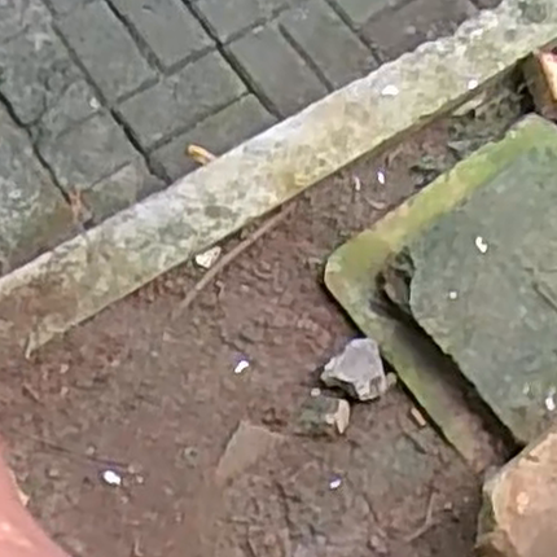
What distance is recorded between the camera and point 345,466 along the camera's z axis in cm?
140.2

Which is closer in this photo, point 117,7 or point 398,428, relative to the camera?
point 398,428

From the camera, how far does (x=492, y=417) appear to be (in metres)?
1.39

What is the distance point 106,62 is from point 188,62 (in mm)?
136

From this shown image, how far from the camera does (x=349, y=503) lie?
137.5cm

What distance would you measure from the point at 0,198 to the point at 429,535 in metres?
0.84

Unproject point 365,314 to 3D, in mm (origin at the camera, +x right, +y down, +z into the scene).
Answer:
(132, 53, 1468)

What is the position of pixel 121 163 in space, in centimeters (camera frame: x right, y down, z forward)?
(-25.9, -19.1, 164.8)

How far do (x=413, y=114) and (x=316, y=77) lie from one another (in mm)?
204

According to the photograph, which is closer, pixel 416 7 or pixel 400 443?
pixel 400 443

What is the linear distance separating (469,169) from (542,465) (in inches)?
20.24

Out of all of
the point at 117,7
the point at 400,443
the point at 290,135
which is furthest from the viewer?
the point at 117,7

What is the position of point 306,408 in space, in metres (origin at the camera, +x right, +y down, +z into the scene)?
(0.042, 0.187, 1.434)

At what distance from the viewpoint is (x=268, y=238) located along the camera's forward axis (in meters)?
1.51

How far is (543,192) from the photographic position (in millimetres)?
1491

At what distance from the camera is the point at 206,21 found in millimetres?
1721

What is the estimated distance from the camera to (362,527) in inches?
53.57

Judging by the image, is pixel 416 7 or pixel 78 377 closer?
pixel 78 377

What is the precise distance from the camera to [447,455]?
1.40m

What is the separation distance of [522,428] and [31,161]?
2.896ft

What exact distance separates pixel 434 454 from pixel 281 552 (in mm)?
252

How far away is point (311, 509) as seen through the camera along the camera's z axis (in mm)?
1376

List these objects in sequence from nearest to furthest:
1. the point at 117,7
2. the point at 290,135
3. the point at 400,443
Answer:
1. the point at 400,443
2. the point at 290,135
3. the point at 117,7
